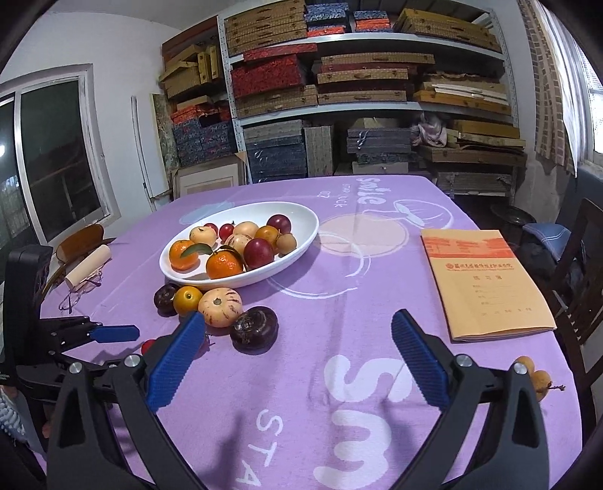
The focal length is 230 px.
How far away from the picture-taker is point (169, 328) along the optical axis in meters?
0.233

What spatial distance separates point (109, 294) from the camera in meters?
0.307

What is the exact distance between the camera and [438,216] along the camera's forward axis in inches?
15.33

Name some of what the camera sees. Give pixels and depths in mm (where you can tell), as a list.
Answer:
- pale cylinder [89,266]
- white oval bowl [302,219]: 387 mm
- brown paper notebook [486,283]: 206 mm
- wooden chair [580,287]

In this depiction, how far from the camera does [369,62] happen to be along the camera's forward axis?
1011 millimetres

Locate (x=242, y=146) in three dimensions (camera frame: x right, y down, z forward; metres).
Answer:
(-0.377, -0.685, 1.429)

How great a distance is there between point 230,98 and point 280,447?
1.650m

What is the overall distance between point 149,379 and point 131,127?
181.5cm

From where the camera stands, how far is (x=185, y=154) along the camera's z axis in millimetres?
1588

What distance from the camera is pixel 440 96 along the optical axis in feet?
2.986

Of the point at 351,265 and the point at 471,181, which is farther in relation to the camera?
the point at 471,181

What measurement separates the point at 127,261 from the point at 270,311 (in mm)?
405

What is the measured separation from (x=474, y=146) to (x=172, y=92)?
214.6 cm

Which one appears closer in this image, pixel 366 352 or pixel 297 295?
pixel 366 352

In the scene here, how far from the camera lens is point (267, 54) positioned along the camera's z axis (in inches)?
37.48

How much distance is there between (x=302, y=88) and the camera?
1130 millimetres

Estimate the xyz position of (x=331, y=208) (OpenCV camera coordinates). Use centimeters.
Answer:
(7.0, -8.4, 48.3)

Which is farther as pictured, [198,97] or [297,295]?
[198,97]
